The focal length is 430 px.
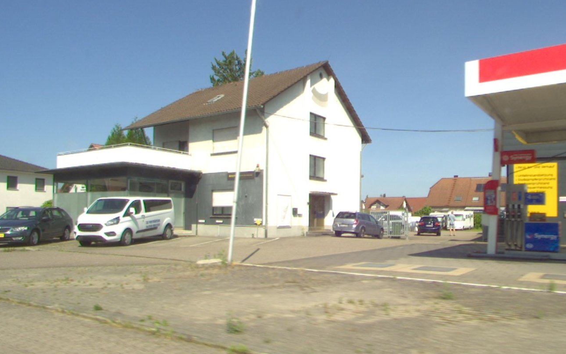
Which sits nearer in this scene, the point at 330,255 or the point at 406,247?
the point at 330,255

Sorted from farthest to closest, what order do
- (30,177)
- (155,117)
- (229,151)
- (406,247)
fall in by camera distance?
(30,177) → (155,117) → (229,151) → (406,247)

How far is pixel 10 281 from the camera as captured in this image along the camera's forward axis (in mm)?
8623

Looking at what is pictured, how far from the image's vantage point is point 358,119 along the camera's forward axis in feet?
97.1

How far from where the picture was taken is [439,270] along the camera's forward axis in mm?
9275

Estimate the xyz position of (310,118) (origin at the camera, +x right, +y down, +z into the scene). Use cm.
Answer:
(167, -327, 2543)

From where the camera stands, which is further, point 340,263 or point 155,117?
point 155,117

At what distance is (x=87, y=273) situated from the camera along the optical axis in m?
9.77

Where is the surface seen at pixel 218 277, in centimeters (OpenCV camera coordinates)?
(-121, 184, 838)

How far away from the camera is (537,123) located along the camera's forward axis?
12.4m

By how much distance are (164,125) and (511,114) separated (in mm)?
23355

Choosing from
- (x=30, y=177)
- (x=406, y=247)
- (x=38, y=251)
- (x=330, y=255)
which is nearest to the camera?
(x=330, y=255)

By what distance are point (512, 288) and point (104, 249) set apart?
14.1 metres

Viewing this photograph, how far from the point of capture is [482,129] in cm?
1880

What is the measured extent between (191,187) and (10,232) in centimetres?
1000

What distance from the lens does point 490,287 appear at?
6441mm

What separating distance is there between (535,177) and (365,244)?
28.3 feet

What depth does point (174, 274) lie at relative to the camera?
8.92 m

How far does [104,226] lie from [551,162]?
63.9 feet

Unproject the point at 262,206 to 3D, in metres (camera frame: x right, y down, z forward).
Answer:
(-1.03, 1.46, 22.61)

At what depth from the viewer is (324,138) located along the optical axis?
26939mm

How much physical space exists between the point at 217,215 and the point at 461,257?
15.0m

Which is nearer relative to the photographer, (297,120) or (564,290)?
(564,290)
